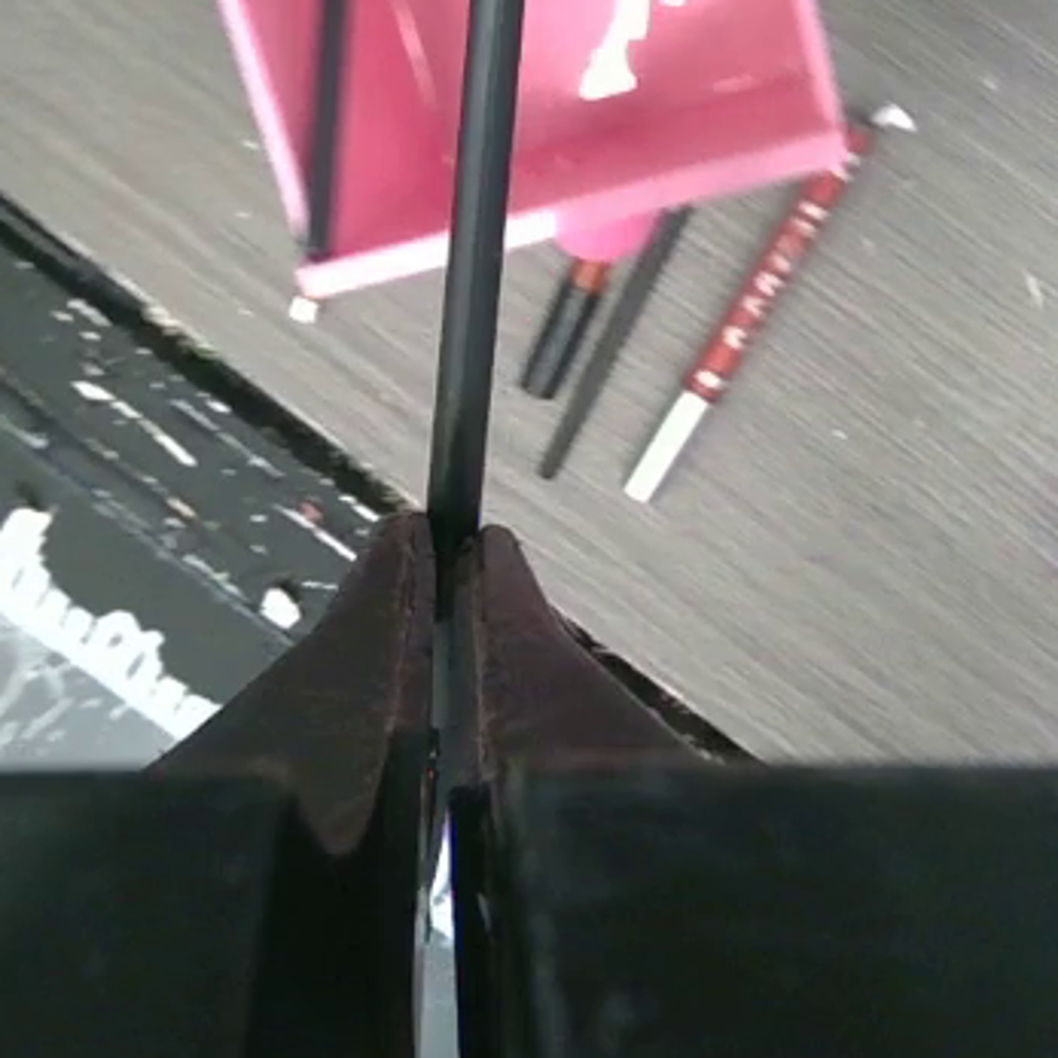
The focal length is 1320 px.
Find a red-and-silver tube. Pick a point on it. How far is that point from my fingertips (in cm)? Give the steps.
Where the fingertips would meet: at (439, 543), depth ~ 14.9 cm
Red-and-silver tube: at (791, 245), depth ~ 38.7 cm
Ahead = object depth - fingertip depth = 38.7 - 14.9 = 23.8 cm
Right of the fingertips ~ 9.8 cm
Down from the fingertips ~ -5.8 cm
Straight-line distance = sqrt(ahead**2 + right**2 + down**2) = sqrt(23.8**2 + 9.8**2 + (-5.8)**2) = 26.4 cm
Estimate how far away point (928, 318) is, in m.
0.39
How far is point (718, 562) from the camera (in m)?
0.43
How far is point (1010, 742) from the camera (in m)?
0.42
